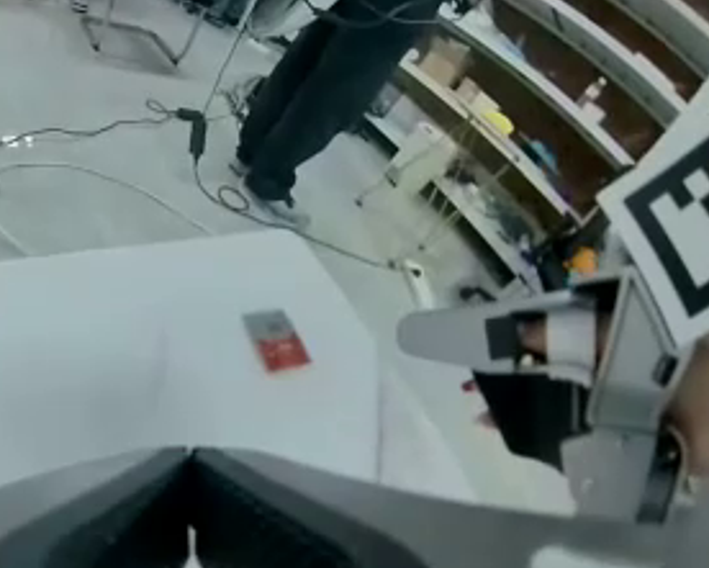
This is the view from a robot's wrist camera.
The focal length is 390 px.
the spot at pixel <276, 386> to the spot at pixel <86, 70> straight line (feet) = 5.3
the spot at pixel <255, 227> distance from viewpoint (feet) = 4.1
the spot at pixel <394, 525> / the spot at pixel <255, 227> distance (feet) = 4.0
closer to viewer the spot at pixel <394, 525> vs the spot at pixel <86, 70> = spot at pixel <394, 525>
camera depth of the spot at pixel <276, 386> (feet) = 1.2
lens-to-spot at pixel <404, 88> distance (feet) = 9.8
